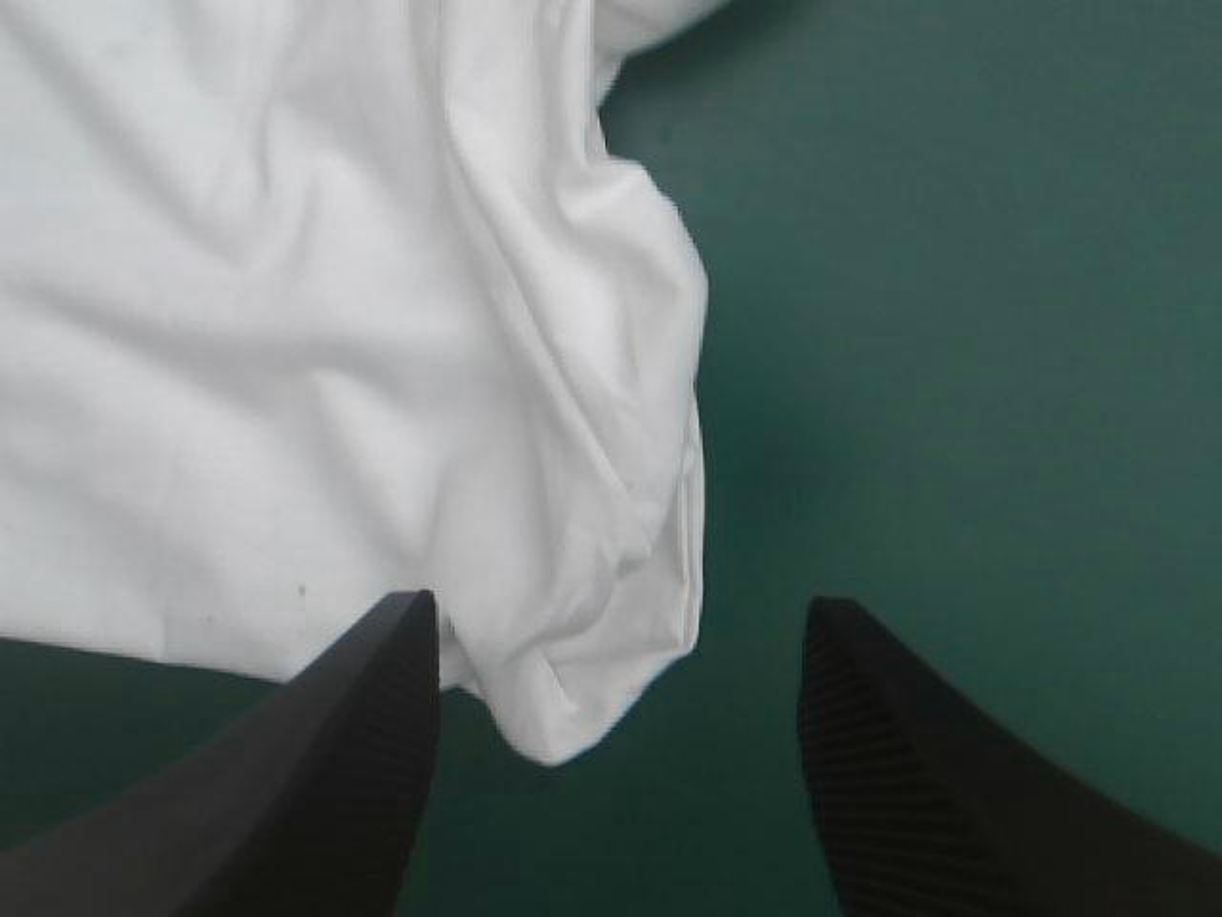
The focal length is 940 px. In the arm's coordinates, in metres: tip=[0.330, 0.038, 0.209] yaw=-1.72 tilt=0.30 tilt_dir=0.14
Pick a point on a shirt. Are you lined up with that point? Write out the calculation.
Shirt: at (573, 705)
Going straight down, the gripper lands at: (652, 510)
Error right in the picture ≈ -0.019 m
Error up in the picture ≈ -0.053 m
Picture right, in the arm's axes = (cos(yaw), sin(yaw)) = (cos(-1.72), sin(-1.72)) = (-0.149, -0.989)
Picture up, in the arm's axes = (-sin(yaw), cos(yaw)) = (0.989, -0.149)
Move = error right · picture right + error up · picture up = -0.019 · (-0.149, -0.989) + (-0.053) · (0.989, -0.149) = (-0.050, 0.027) m
Goal = tip + move = (0.330, 0.038) + (-0.050, 0.027) = (0.280, 0.065) m
Length of the move = √((-0.050)² + 0.027²) = 0.057 m
Lined up (within 0.02 m)? 0.057 ≥ 0.02, so no
